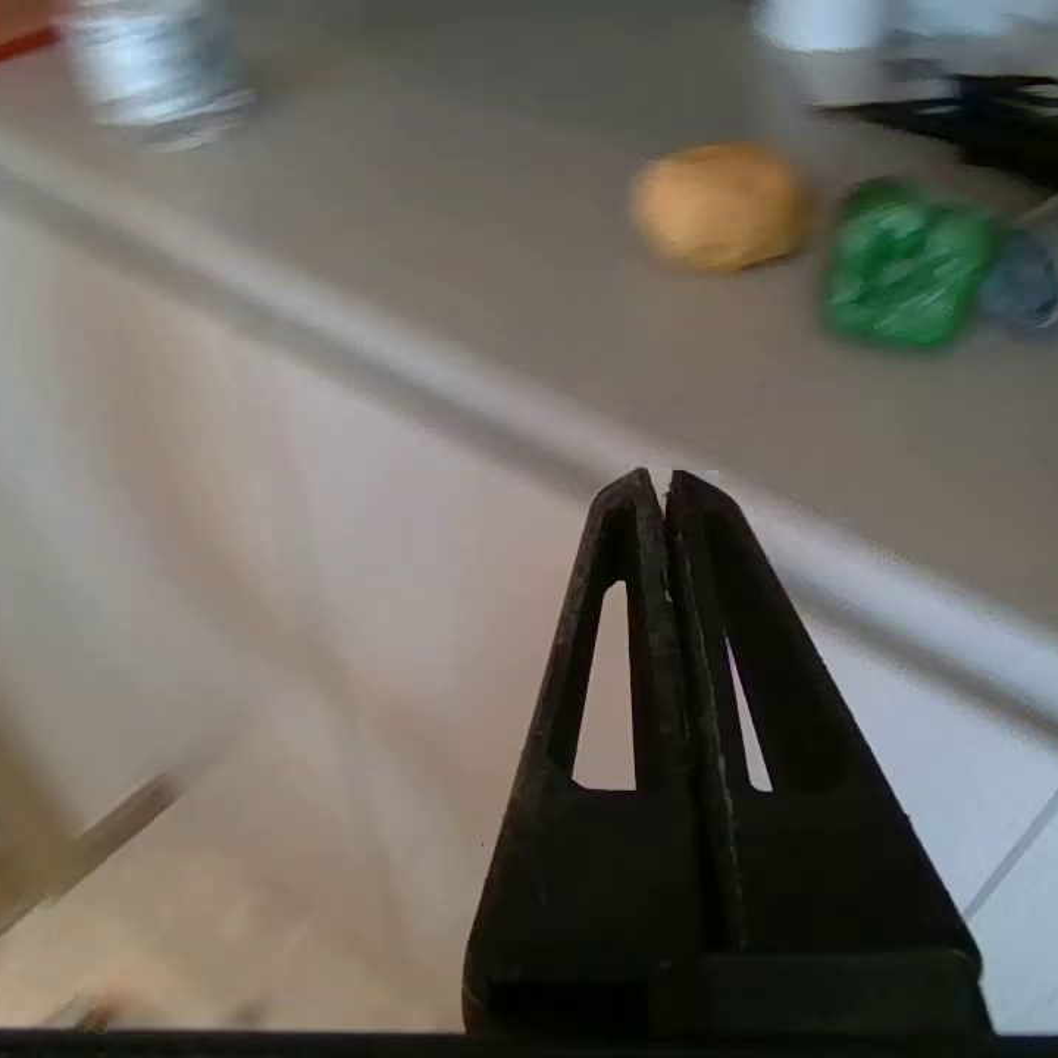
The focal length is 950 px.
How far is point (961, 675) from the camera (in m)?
0.358
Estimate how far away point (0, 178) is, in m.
0.558
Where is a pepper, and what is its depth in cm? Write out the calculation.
Pixel: (913, 252)
Opposite edges: (881, 344), (928, 197)
Size in pixels = sqrt((928 - 881)^2 + (344 - 197)^2) = 154 px
Actual size ≈ 6.3 cm
Distance from the camera = focal length * actual size / size in pixels = 950 * 6.3 / 154 = 38.9 cm
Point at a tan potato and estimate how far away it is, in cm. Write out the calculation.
Pixel: (717, 196)
Opposite edges: (721, 144), (721, 271)
Size in pixels = 271 - 144 = 127 px
Actual size ≈ 6.1 cm
Distance from the camera = focal length * actual size / size in pixels = 950 * 6.1 / 127 = 45.6 cm
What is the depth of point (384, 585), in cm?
57.6
